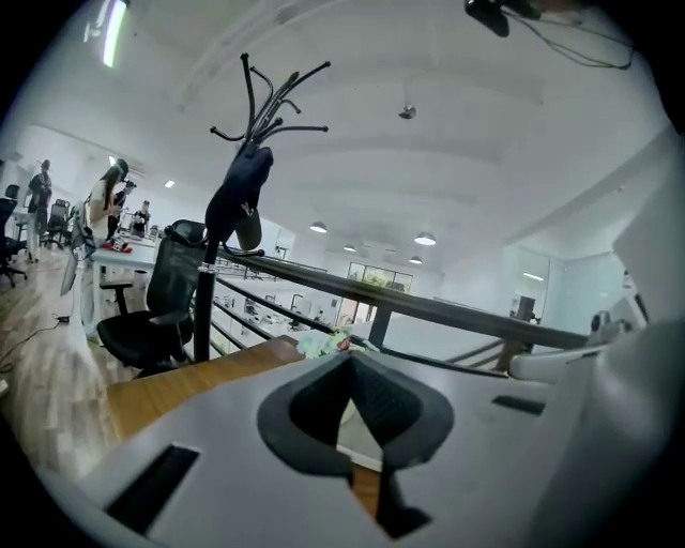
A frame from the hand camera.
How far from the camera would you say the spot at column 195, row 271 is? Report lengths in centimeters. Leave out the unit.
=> 83.4
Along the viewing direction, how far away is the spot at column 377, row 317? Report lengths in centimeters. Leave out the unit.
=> 61.1
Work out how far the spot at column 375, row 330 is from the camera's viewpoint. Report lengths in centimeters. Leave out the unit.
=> 61.0
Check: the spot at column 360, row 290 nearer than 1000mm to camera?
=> Yes.
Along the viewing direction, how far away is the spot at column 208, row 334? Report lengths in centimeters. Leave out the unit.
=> 36.1
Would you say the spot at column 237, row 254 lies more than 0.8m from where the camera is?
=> No.
